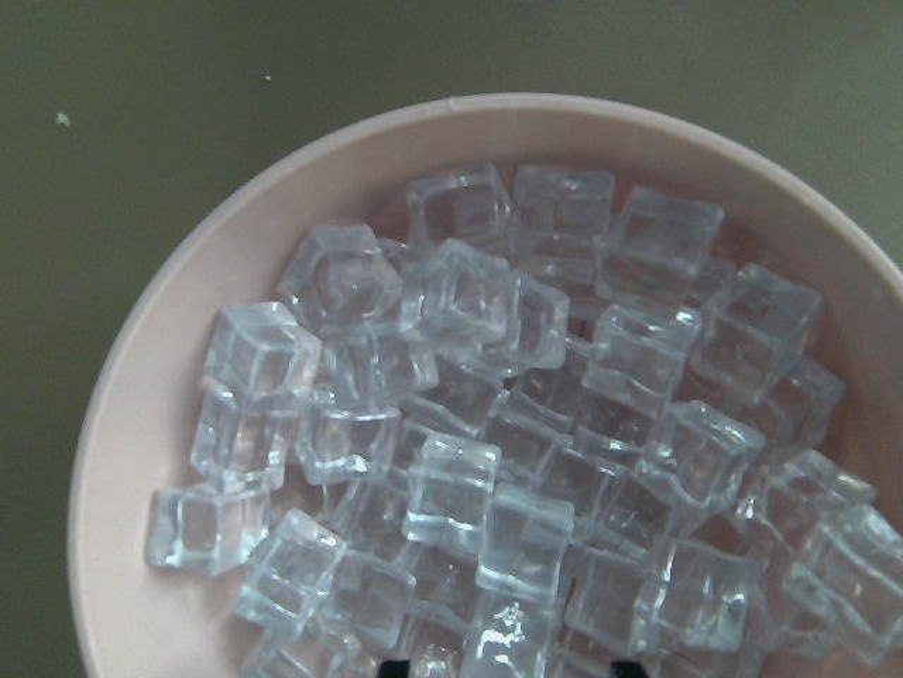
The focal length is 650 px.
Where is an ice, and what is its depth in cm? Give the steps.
Pixel: (205, 530)
Edge pixels: (150, 524), (266, 535)
Apparent size = sqrt((266 - 150)^2 + (535 - 524)^2) = 117 px
Real size: about 3.0 cm
Depth = focal length * real size / apparent size = 650 * 3.0 / 117 = 16.7 cm
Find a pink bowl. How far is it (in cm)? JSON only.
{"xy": [148, 622], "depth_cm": 16.7}
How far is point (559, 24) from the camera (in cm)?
23.2
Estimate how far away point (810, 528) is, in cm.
16.3
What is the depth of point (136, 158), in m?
0.252
